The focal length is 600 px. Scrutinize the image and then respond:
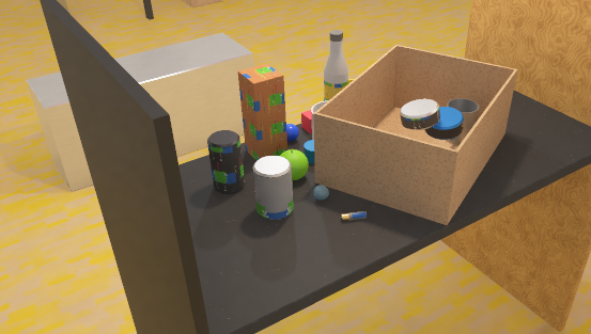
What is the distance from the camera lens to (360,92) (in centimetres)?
135.7

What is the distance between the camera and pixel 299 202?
123.8 centimetres

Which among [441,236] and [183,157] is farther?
[183,157]

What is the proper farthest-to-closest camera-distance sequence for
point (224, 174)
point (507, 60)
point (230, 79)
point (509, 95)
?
point (230, 79) > point (507, 60) > point (509, 95) > point (224, 174)

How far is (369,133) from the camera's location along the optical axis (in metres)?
1.150

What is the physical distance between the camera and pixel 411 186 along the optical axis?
3.792ft

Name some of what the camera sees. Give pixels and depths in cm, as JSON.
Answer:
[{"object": "can", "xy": [447, 124], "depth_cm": 128.1}, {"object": "box", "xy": [263, 111], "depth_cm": 129.5}]

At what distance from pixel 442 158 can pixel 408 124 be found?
19.8 centimetres

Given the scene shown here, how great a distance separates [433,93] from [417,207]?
41.6cm

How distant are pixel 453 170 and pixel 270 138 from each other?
0.434 meters

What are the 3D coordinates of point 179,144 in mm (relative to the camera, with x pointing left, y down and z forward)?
(506, -97, 2638)

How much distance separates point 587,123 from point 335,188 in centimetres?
68.5

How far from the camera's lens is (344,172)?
1.233m

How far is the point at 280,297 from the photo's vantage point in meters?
1.016

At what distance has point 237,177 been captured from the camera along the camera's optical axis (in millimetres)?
1254

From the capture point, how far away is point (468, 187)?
1.235 meters

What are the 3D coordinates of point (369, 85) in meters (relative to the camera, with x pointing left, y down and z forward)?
(-0.171, -0.188, 1.389)

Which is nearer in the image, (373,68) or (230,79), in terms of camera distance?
(373,68)
